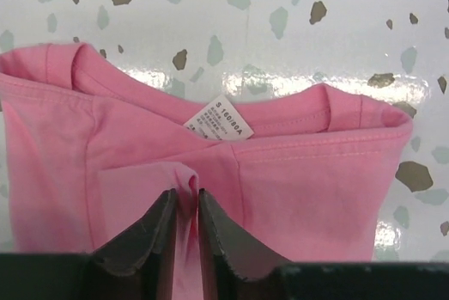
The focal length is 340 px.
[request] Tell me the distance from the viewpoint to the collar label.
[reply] I'd say 20.0 cm.
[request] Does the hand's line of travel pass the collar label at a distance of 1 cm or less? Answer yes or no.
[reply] no
